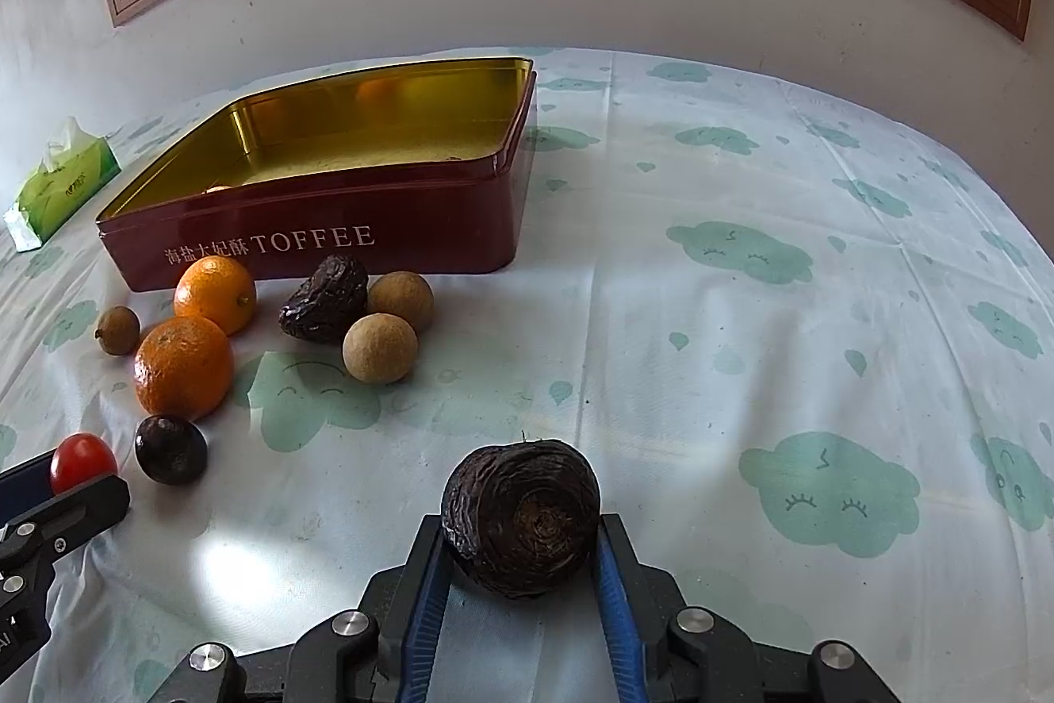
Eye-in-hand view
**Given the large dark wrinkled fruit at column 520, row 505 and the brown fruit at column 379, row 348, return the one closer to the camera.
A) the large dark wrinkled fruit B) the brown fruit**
A)

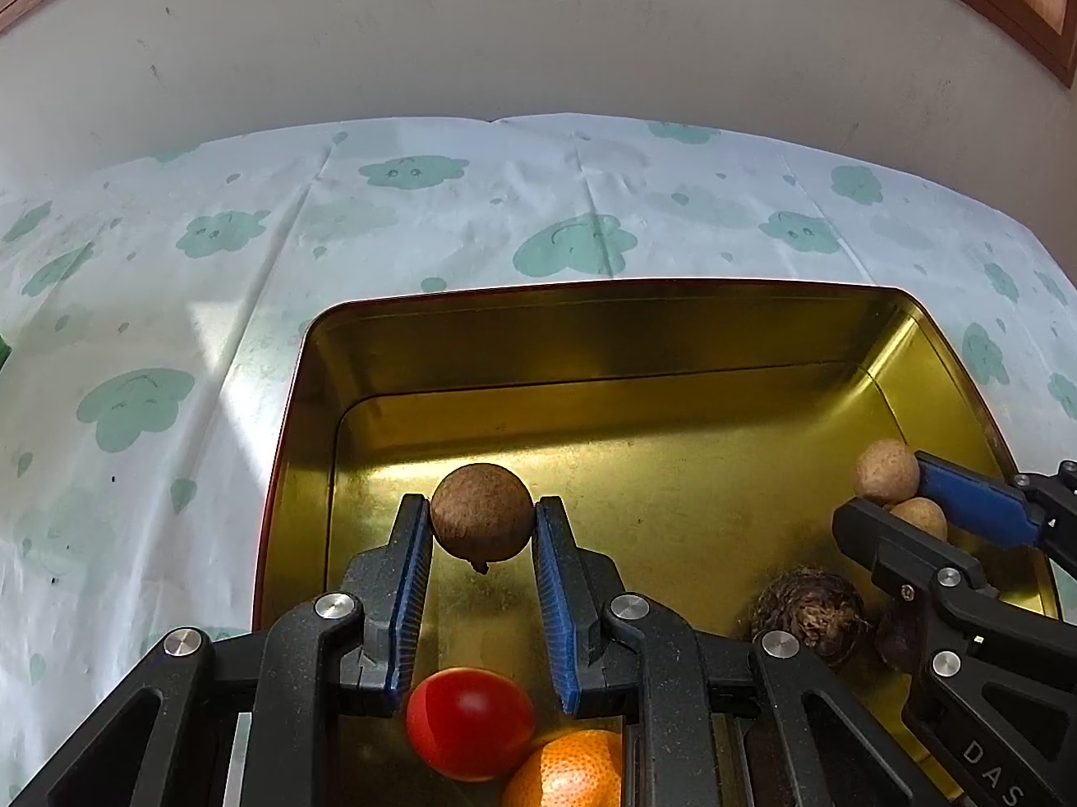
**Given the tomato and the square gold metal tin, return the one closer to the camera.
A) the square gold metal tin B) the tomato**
B)

